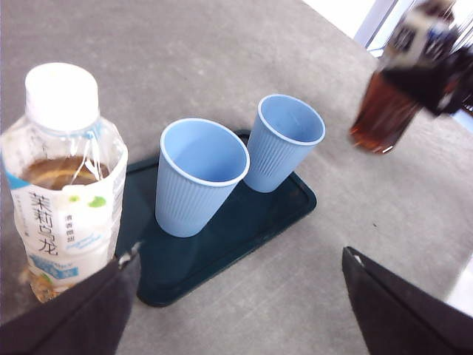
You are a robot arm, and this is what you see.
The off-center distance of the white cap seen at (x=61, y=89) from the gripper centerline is 8.3 cm to the left.
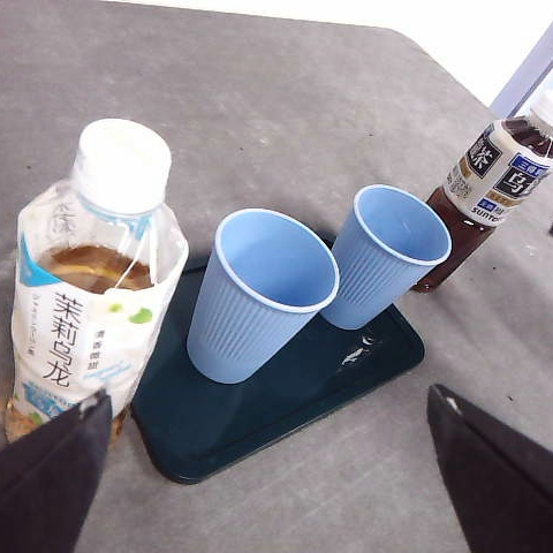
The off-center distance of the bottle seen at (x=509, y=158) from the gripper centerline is 18.8 cm to the right.
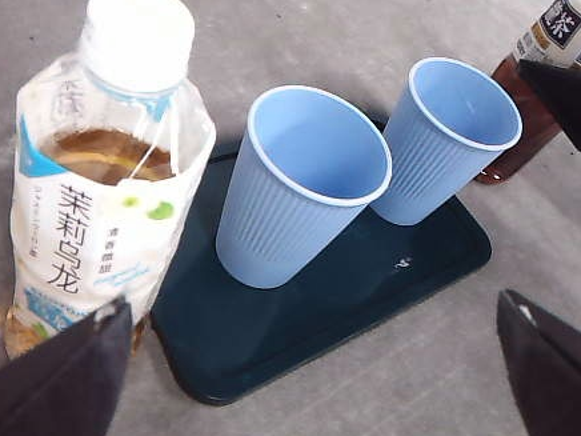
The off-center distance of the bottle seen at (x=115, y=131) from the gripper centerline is 6.2 cm to the left.
